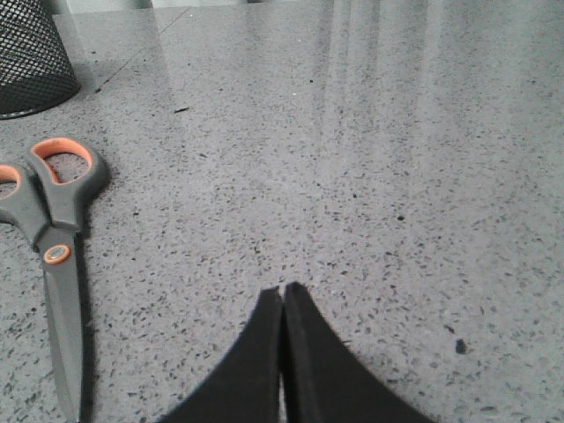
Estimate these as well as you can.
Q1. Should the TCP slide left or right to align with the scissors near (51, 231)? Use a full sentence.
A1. The scissors near (51, 231) lies to the gripper's left.

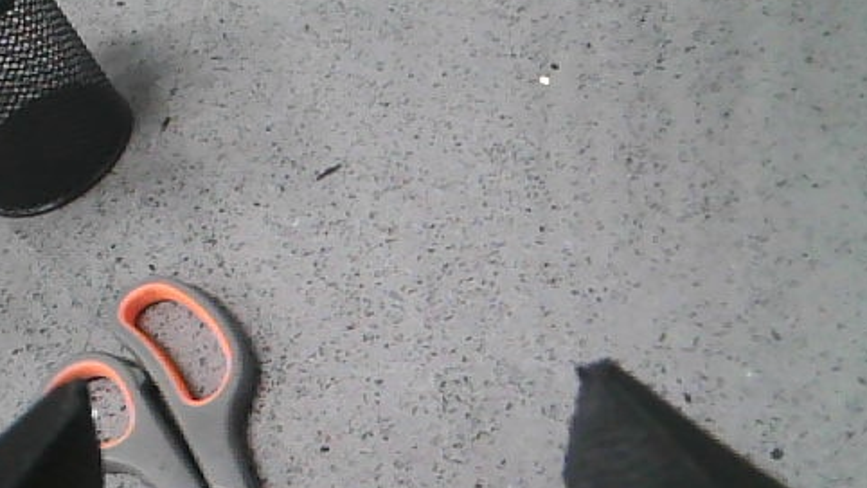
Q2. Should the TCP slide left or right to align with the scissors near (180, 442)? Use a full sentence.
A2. The scissors near (180, 442) lies to the gripper's left.

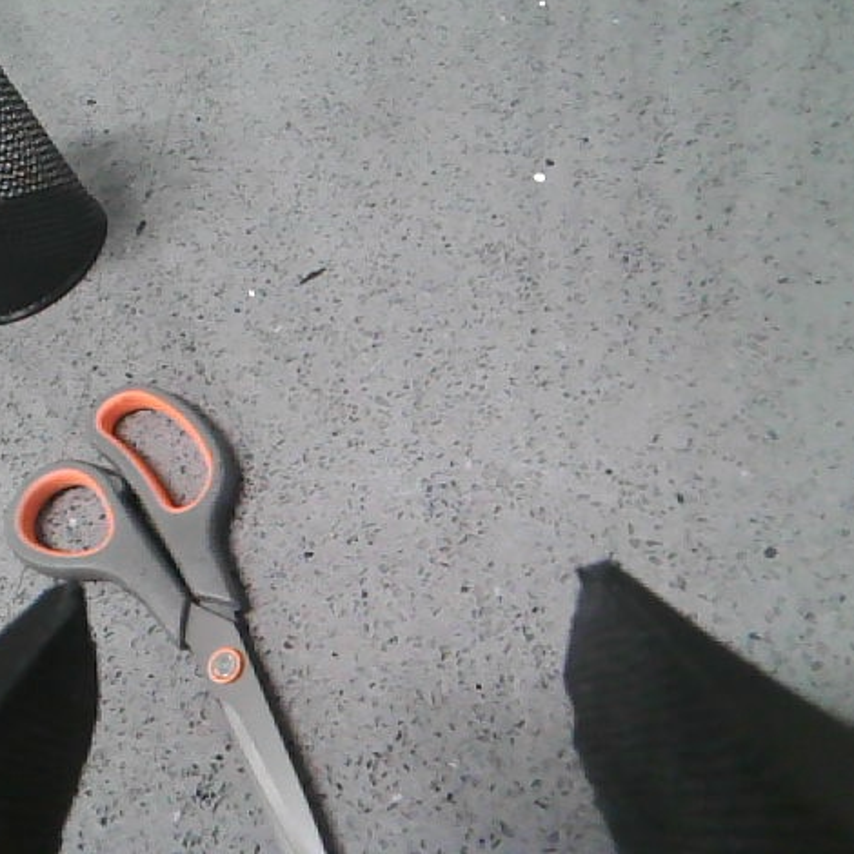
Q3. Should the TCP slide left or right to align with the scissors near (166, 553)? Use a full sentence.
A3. The scissors near (166, 553) lies to the gripper's left.

